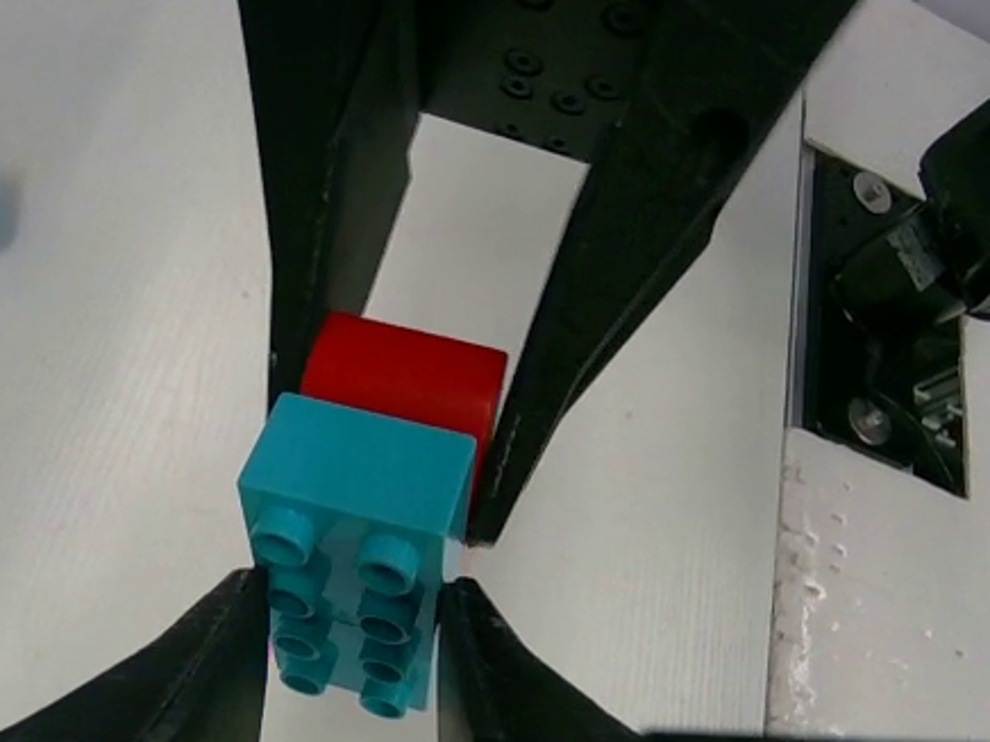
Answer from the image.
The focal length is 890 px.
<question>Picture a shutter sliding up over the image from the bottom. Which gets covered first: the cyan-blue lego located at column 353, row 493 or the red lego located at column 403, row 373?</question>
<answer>the cyan-blue lego</answer>
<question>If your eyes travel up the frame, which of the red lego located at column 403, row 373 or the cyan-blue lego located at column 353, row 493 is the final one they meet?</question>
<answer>the red lego</answer>
